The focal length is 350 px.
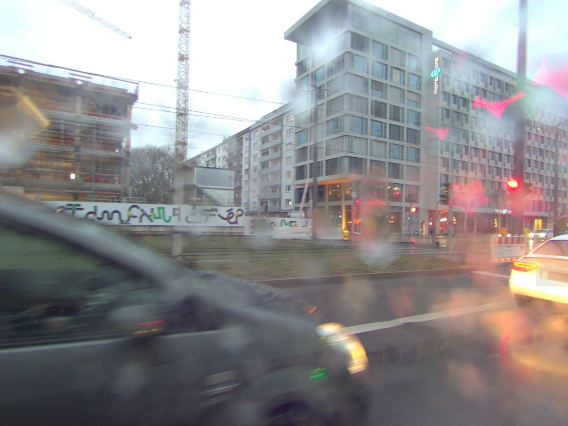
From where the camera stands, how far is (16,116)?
3546 centimetres

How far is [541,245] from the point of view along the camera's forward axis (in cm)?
550

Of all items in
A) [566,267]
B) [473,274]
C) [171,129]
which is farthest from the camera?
[171,129]

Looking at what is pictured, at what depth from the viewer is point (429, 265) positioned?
10618 mm

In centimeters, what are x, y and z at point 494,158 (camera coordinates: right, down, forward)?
(4193, -1040, 7182)

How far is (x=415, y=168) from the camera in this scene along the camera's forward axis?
62.4 meters

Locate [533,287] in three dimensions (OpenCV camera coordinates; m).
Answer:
(3.72, 1.07, 5.41)

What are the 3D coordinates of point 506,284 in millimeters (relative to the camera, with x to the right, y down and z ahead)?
(3514, 1092, 5698)

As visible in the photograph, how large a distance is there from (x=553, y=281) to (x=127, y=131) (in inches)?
1735

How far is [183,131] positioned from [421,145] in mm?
60627

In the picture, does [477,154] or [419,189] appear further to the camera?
[477,154]

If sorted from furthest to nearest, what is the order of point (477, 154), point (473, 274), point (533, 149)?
point (533, 149) > point (477, 154) > point (473, 274)

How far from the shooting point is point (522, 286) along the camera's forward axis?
218 inches

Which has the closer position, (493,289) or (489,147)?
(493,289)

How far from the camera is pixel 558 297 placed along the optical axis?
16.9ft

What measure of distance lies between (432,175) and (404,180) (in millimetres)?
5826

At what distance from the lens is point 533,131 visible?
81.1m

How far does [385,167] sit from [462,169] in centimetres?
1843

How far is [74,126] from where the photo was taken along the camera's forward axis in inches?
1517

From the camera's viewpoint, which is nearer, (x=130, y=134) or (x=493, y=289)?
(x=493, y=289)

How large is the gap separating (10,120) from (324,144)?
41.6 metres

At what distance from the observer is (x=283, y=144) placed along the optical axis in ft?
253

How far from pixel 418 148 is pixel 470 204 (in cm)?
1553
